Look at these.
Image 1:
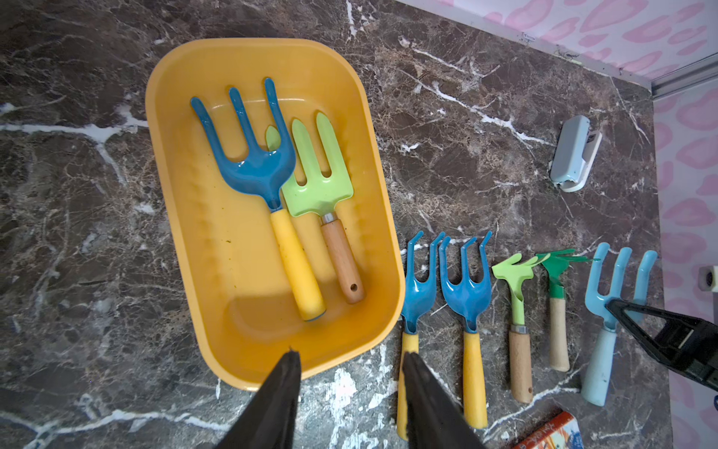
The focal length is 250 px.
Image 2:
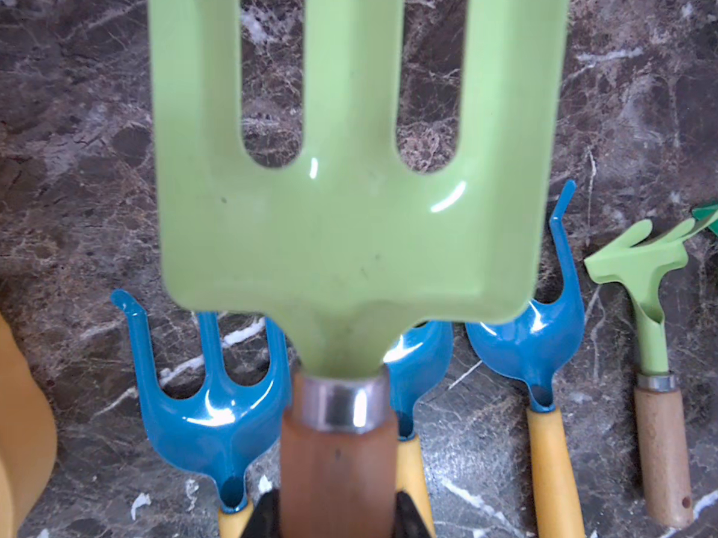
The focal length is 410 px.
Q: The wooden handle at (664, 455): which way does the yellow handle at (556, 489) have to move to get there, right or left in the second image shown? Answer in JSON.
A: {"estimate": "right"}
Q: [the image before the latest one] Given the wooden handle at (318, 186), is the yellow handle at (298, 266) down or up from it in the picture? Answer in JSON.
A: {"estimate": "down"}
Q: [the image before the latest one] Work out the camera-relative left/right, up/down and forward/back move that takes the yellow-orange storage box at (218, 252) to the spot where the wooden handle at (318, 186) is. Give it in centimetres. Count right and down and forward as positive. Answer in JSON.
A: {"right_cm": 8.7, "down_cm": -6.0, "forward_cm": 2.9}
